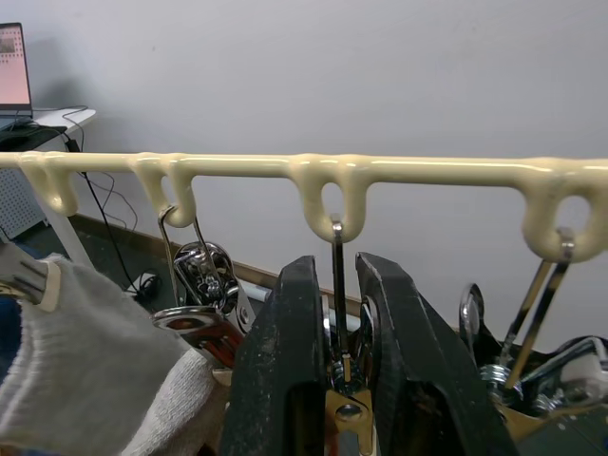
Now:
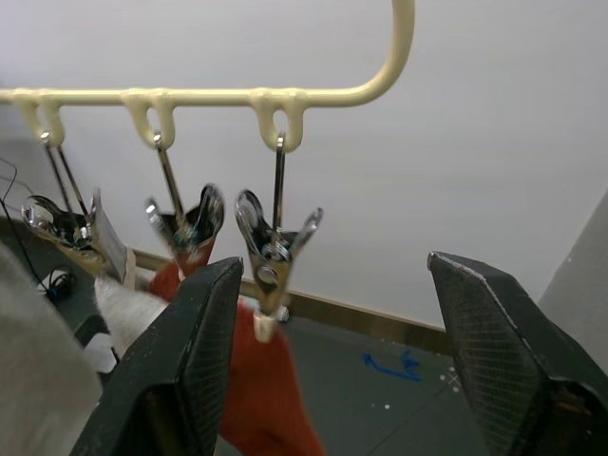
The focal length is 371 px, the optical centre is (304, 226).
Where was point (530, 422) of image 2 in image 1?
on the gripper
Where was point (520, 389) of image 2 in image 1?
on the gripper
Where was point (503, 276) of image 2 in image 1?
on the gripper
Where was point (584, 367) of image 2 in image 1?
on the gripper
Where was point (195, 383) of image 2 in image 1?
on the gripper
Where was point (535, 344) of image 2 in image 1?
on the gripper
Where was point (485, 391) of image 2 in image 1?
on the gripper
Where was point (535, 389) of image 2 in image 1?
on the gripper
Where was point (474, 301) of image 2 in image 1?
on the gripper
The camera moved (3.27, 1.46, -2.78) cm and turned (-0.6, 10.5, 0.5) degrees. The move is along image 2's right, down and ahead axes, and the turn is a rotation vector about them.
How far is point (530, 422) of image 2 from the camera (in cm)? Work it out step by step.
Match in image 1: it moves with the camera, so can't triangulate
Depth: about 6.3 cm
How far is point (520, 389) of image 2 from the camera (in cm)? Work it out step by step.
Match in image 1: it moves with the camera, so can't triangulate
Depth: about 6.4 cm
